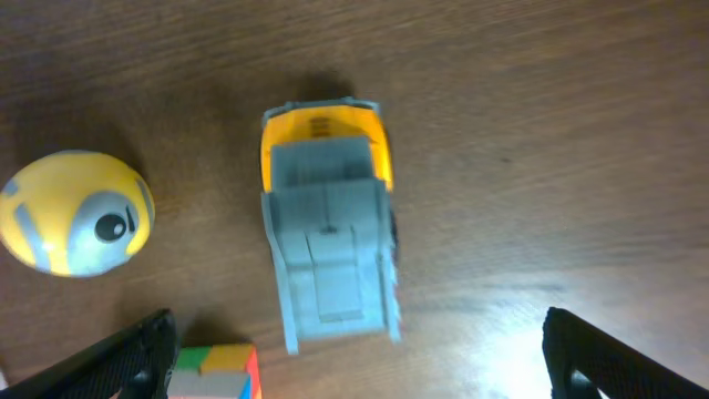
> Suppose the yellow ball at column 78, row 206 got nudged directly away from the multicoloured cube at column 215, row 372. Would it move to the right or left in the image?
left
> Held up as a printed transparency and seen from its reverse side, which side of the multicoloured cube at column 215, row 372 would the yellow ball at column 78, row 206 be on, right or left?
right
> Turn the image a quarter turn counterclockwise. Which of the yellow ball at column 78, row 206 or the multicoloured cube at column 215, row 372 would then be further right?
the multicoloured cube
